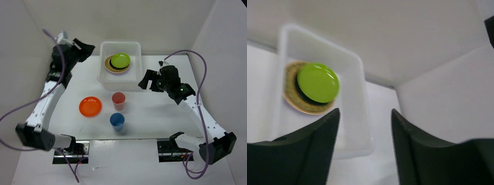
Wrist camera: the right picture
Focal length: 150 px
Q1. my fingertips and the lime green plate @ column 318, row 82: how far apart? Use cm. A rough figure will do.
A1. ~42 cm

Q2. How far apart are the jaw tips and the woven bamboo plate @ column 305, row 109? Use cm. A rough figure will do.
A2. ~37 cm

